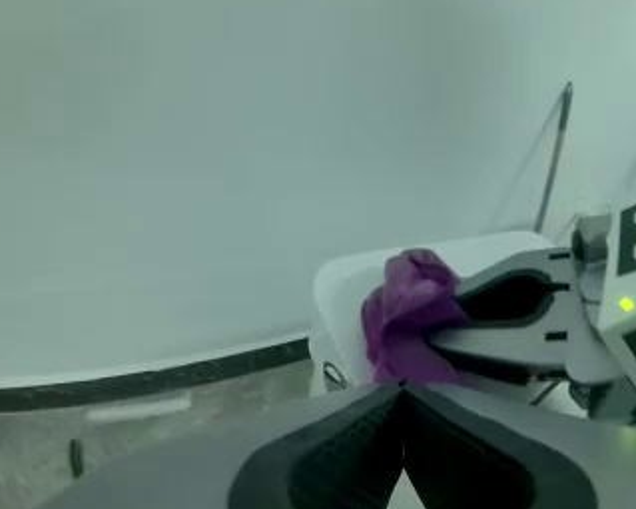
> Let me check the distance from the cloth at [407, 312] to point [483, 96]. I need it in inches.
Roughly 23.3 inches.
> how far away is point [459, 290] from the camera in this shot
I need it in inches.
Roughly 7.9 inches.
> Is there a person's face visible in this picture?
No, there isn't.
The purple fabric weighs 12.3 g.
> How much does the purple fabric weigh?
12.3 g
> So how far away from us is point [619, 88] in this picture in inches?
Roughly 22.7 inches.
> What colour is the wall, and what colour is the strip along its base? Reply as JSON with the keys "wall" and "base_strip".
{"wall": "white", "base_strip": "black"}
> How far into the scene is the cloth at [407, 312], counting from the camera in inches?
Roughly 7.2 inches.
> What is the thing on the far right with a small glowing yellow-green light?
It is part of a robot arm, with a gripper attached to it.
